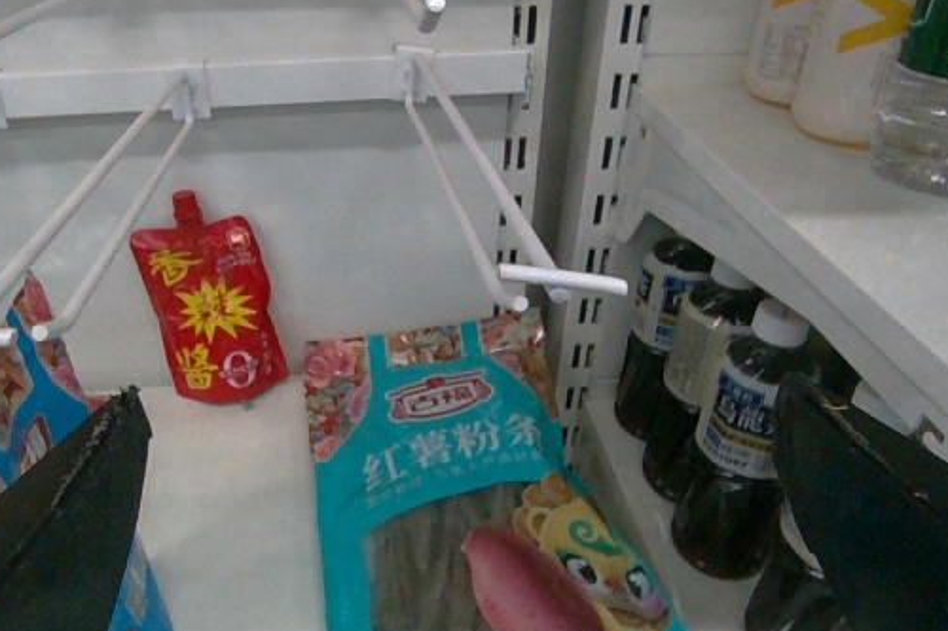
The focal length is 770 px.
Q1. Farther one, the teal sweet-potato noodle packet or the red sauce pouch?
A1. the red sauce pouch

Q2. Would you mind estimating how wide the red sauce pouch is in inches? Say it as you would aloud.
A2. four inches

